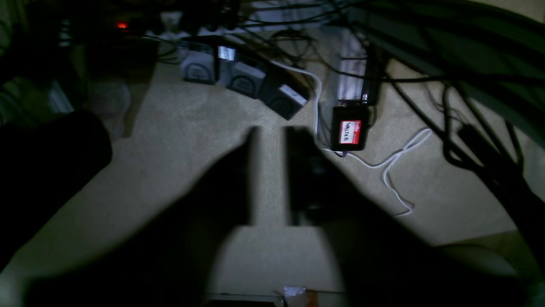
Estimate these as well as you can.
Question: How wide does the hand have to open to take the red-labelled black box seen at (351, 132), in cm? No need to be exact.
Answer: Around 10 cm, I'd say.

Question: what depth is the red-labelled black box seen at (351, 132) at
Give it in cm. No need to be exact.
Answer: Roughly 63 cm from the viewpoint.

